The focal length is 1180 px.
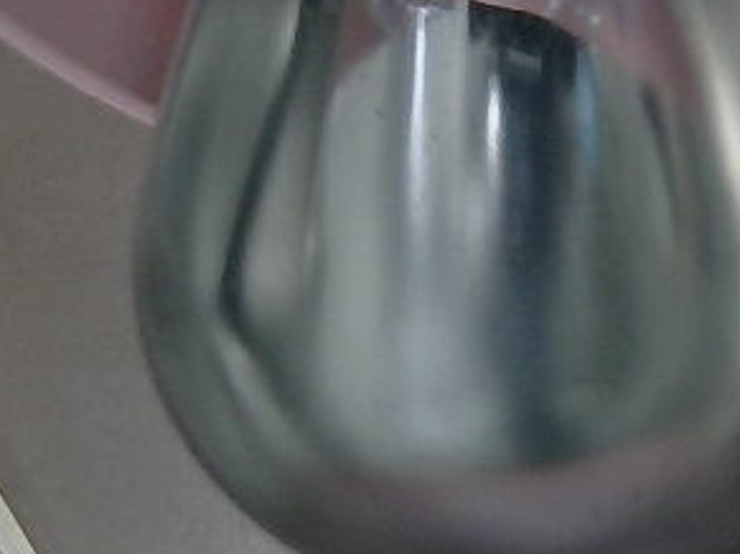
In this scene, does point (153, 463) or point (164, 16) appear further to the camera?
point (153, 463)

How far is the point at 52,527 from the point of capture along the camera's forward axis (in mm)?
422

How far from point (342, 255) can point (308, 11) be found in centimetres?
2.3

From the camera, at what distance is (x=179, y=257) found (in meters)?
0.103

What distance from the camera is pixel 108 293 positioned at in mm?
344

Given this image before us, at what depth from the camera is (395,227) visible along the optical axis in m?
0.095

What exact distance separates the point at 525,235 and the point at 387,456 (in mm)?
21

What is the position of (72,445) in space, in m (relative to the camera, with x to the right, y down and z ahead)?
(-0.098, 0.056, 0.391)

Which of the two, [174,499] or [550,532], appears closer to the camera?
[550,532]

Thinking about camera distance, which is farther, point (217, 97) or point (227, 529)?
point (227, 529)

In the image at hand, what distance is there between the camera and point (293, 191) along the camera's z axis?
0.322ft

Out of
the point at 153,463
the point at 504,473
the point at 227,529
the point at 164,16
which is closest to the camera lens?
the point at 504,473

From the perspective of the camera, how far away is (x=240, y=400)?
0.098 metres

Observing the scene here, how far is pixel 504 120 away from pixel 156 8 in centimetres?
11.6

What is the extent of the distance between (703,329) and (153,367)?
0.158 feet

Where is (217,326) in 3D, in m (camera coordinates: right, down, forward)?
(-0.013, 0.004, 0.099)

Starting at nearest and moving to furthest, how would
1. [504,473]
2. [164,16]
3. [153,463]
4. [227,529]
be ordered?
[504,473] → [164,16] → [153,463] → [227,529]

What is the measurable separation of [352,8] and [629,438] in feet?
0.142

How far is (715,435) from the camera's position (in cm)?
9.4

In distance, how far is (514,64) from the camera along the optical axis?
3.74 inches

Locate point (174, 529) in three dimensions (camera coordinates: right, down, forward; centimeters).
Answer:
(-7.1, 9.2, 42.7)

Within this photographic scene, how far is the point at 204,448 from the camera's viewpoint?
102mm

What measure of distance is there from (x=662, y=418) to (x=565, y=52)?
0.101 ft
